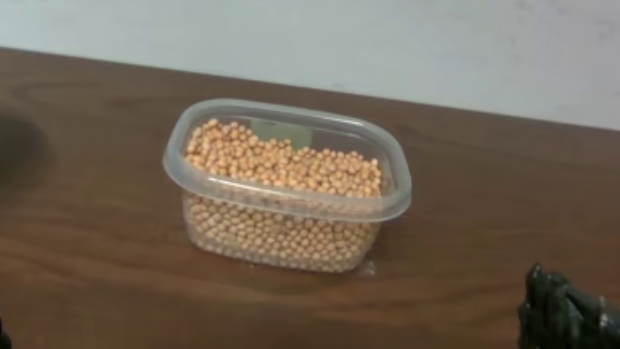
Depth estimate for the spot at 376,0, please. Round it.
56cm.
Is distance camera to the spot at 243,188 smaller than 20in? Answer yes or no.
yes
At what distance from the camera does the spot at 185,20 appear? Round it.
The camera is 56cm from the spot at 185,20.
